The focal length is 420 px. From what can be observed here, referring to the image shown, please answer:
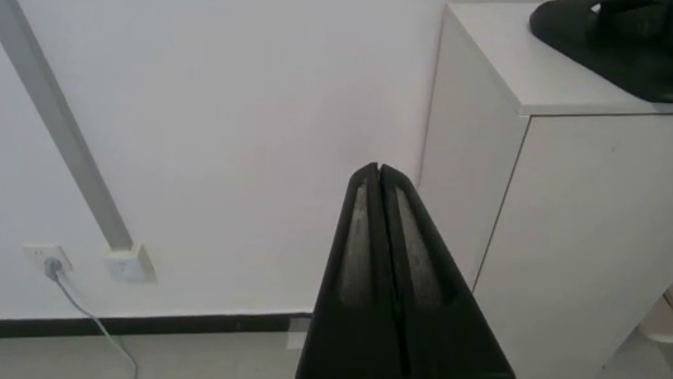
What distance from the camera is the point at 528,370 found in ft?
1.899

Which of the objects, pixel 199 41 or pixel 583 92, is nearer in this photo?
pixel 583 92

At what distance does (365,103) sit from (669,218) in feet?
1.242

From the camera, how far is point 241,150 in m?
0.647

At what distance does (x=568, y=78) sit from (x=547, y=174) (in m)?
0.079

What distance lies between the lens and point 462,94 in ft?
1.487

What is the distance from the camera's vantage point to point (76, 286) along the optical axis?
86.1 cm

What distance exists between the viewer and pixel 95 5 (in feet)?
1.671

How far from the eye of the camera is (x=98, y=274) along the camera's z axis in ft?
2.735

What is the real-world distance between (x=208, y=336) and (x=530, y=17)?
89.1 centimetres

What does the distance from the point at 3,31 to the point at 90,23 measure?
9.8cm

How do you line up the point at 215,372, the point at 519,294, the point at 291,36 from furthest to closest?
the point at 215,372
the point at 291,36
the point at 519,294

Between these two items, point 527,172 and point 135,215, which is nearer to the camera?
point 527,172

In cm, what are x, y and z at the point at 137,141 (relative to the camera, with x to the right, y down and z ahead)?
(-29.9, -7.2, 63.3)

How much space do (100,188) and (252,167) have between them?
0.249m

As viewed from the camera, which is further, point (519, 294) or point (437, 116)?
point (437, 116)

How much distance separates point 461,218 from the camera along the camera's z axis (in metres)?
0.470

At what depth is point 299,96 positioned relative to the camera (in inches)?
23.25

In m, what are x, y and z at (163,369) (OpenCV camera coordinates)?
(-0.379, 0.393, 0.908)

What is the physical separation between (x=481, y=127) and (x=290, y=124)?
305 millimetres

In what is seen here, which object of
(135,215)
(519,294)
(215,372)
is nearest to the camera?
(519,294)

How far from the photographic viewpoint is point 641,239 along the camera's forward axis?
39.9 centimetres

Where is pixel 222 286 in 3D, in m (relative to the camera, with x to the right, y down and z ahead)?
(-0.236, 0.202, 0.867)
